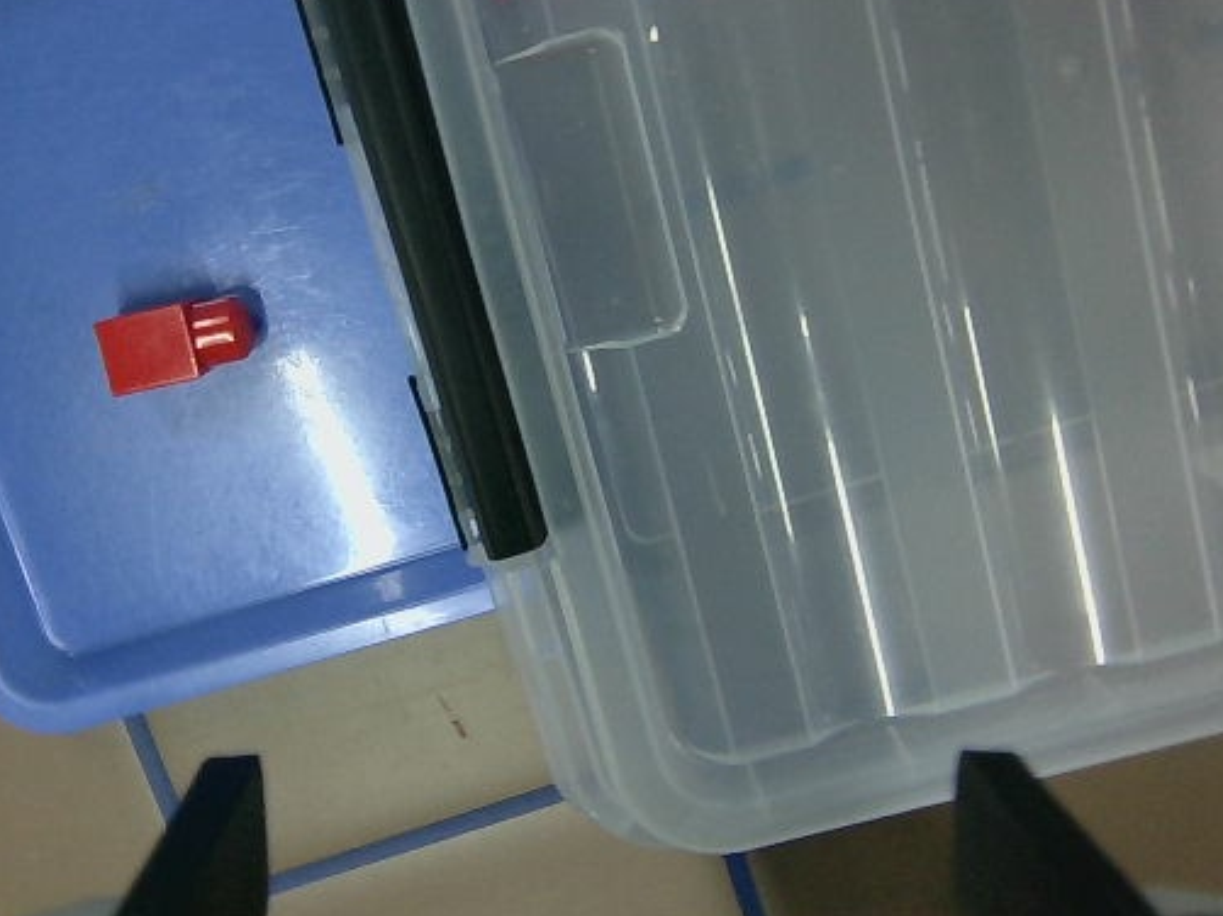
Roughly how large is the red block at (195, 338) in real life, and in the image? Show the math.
True span: about 6.0 cm
Edges: (103, 359), (251, 327)
Span in the image = sqrt((251 - 103)^2 + (359 - 327)^2) = 151 px
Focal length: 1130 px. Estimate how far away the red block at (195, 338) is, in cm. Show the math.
Distance from the camera = focal length * true span / span in the image = 1130 * 6.0 / 151 = 44.9 cm
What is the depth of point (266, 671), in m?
0.483
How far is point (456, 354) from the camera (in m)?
0.309
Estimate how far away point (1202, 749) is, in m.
0.518
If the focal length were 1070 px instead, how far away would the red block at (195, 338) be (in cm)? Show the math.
Distance from the camera = focal length * true span / span in the image = 1070 * 6.0 / 151 = 42.5 cm
